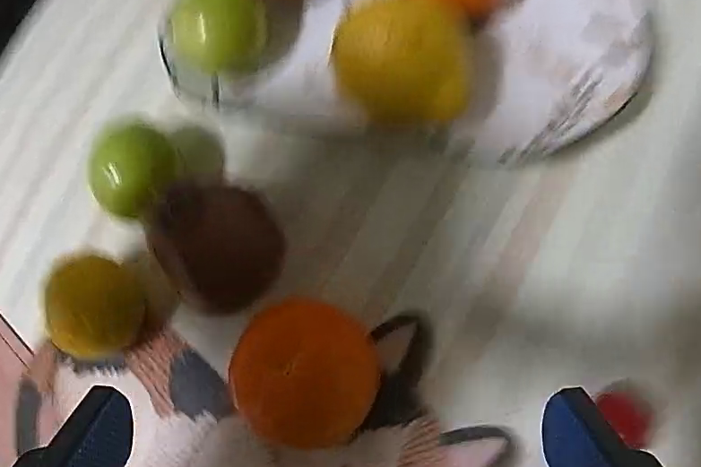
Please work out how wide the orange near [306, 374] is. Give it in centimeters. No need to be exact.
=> 6 centimeters.
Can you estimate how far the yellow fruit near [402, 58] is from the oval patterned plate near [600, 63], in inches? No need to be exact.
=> 4 inches.
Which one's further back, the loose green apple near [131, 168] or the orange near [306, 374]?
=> The loose green apple.
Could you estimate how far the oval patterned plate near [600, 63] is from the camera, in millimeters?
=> 229 millimeters.
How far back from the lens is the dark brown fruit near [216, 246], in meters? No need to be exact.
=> 0.22 meters.
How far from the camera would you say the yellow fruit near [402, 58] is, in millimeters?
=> 211 millimeters.
